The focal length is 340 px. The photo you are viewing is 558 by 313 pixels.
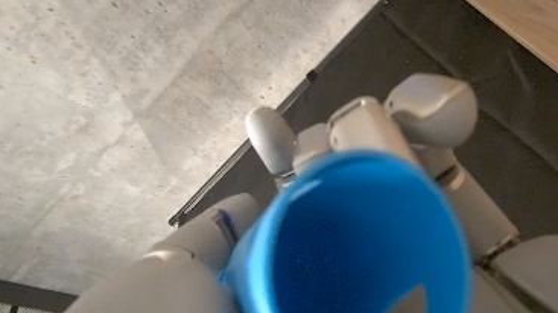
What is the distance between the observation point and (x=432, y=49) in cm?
65.6

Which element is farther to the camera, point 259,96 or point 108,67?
point 259,96

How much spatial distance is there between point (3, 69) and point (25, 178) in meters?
0.298

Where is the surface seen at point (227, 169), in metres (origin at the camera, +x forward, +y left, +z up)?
(1.014, 0.141, -0.041)

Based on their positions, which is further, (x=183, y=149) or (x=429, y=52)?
(x=183, y=149)

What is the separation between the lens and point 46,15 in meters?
0.822

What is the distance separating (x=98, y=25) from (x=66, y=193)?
49.3 cm

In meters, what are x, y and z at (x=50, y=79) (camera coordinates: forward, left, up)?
(0.897, 0.510, 0.150)

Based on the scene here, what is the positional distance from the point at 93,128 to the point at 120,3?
31.4cm

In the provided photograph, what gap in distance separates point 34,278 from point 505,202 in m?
1.469

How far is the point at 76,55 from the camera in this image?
0.876m

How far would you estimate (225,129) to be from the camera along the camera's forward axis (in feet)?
3.462

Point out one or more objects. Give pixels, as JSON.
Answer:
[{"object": "handle", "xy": [361, 284]}]

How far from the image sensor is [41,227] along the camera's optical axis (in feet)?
3.758

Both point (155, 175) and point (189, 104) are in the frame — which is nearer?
point (189, 104)

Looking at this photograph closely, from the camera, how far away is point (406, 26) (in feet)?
2.458

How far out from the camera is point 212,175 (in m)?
1.146

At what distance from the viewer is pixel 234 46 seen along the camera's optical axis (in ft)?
3.017
